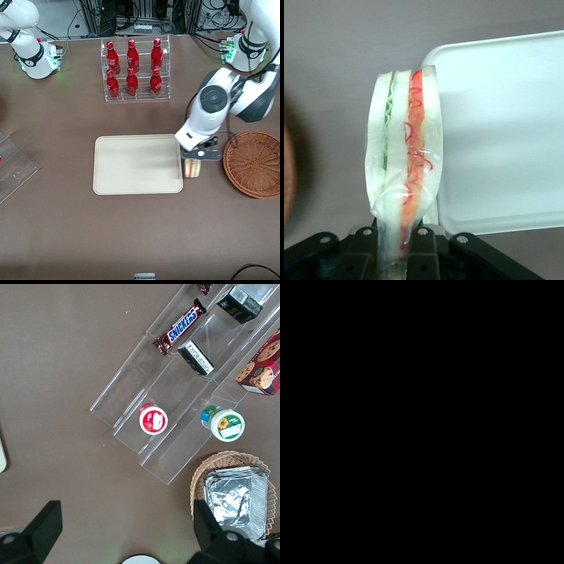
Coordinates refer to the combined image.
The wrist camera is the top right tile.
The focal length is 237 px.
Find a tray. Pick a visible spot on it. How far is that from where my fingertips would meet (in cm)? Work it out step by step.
Where the fingertips would meet: pixel (402, 213), depth ≈ 16.3 cm
Tray: pixel (529, 140), depth ≈ 32.4 cm
Forward = object depth - fingertip depth = 32.4 - 16.3 = 16.1 cm
Right of the fingertips ≈ 16.2 cm
Down from the fingertips ≈ -4.9 cm
Total distance = sqrt(forward^2 + right^2 + down^2) = sqrt(16.1^2 + 16.2^2 + (-4.9)^2) = 23.4 cm
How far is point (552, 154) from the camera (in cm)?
32.6
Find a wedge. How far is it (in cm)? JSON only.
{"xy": [404, 162], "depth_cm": 13.3}
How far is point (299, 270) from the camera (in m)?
0.093
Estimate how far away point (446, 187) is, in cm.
34.0
